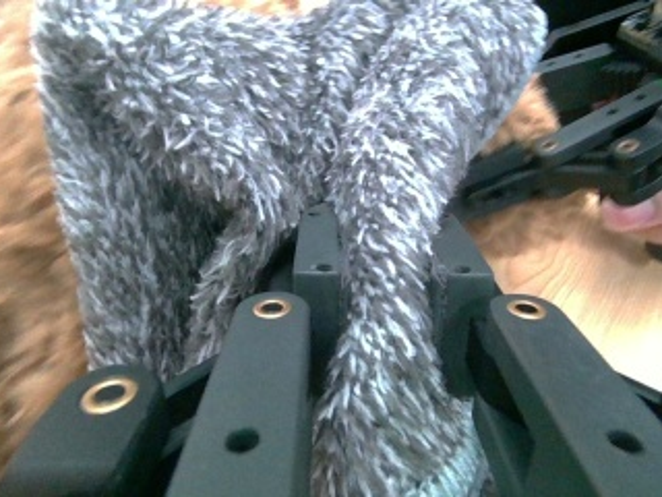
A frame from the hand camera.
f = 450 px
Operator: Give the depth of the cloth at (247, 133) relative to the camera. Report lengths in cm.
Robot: Depth: 9.6 cm.
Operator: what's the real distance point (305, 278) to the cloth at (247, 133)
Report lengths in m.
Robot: Straight line: 0.037 m.
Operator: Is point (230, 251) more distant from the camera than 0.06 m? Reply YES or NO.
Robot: YES
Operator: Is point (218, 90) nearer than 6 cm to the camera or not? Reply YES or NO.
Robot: NO
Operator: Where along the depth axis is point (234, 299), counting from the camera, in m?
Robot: I'd estimate 0.097 m.
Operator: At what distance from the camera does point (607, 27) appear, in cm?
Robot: Roughly 18.8 cm.
